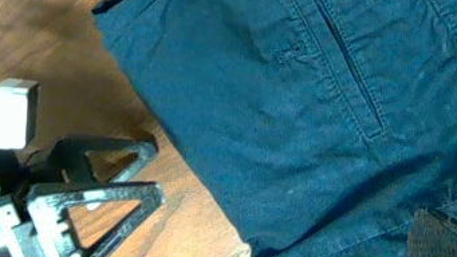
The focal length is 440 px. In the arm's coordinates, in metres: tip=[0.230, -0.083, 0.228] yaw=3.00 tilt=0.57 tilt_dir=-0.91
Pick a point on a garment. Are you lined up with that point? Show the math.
Garment: at (362, 22)
Going straight down, the gripper lands at: (322, 130)
Offset right in the image ≈ 0.021 m
Offset up in the image ≈ 0.066 m
Image right, in the arm's axes = (cos(yaw), sin(yaw)) = (cos(3.00), sin(3.00)) = (-0.990, 0.141)
Image up, in the arm's axes = (-sin(yaw), cos(yaw)) = (-0.141, -0.990)
Move = offset right * image right + offset up * image up = 0.021 * (-0.990, 0.141) + 0.066 * (-0.141, -0.990) = (-0.030, -0.062) m
Target = tip + move = (0.230, -0.083) + (-0.030, -0.062) = (0.200, -0.145) m
Distance to move = sqrt((-0.030)^2 + (-0.062)^2) = 0.069 m
Lined up (within 0.02 m)? 0.069 >= 0.02, so no
